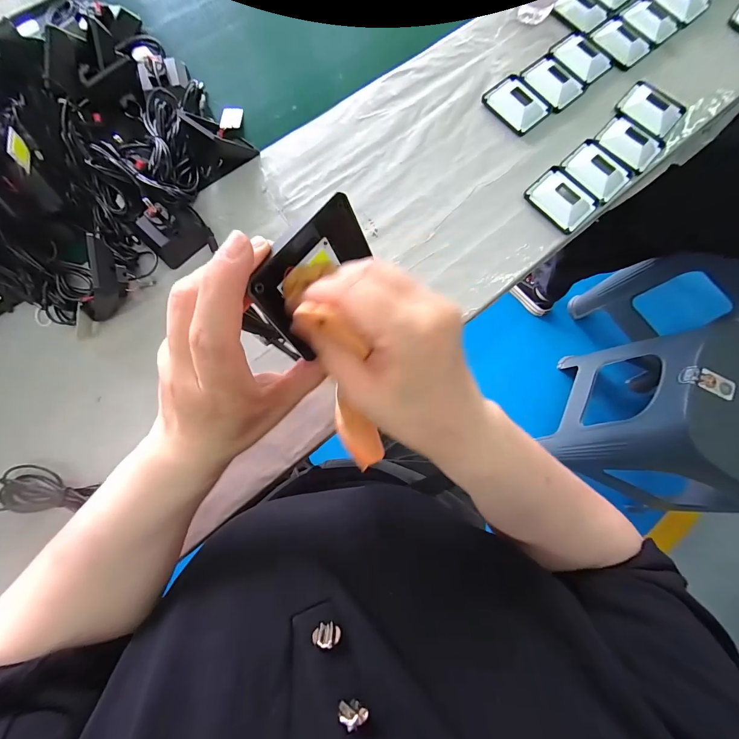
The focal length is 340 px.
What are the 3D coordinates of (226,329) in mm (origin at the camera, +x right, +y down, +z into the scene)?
(-56, -16, 132)

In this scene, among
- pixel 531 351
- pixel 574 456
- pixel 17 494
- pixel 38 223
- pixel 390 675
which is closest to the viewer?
pixel 390 675

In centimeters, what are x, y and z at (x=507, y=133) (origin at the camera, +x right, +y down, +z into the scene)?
(18.7, -31.9, 45.9)

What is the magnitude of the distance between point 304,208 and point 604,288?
3.499 feet

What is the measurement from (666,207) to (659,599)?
3.158 ft

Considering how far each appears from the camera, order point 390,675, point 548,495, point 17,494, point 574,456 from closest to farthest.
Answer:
point 390,675 < point 548,495 < point 17,494 < point 574,456

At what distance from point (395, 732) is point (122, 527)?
18.1cm

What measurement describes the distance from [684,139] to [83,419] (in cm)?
85.9

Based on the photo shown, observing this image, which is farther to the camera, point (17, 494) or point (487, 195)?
point (487, 195)

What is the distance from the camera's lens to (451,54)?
19.30 inches

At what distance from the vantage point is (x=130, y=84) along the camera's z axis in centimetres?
43.0

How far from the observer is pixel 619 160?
1.487 ft

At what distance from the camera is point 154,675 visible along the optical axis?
0.559 ft

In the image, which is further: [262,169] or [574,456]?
[574,456]

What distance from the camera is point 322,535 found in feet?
0.737

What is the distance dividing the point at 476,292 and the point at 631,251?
79.9 cm

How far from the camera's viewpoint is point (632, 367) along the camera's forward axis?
3.694ft

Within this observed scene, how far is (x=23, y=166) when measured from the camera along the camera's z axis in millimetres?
363

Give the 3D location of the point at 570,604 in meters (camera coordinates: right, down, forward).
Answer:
(0.110, 0.128, 0.185)

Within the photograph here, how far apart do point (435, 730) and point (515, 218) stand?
47.6 centimetres

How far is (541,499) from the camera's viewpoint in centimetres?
21.4

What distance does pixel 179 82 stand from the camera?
0.455 metres

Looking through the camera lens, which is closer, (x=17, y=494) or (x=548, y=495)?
(x=548, y=495)
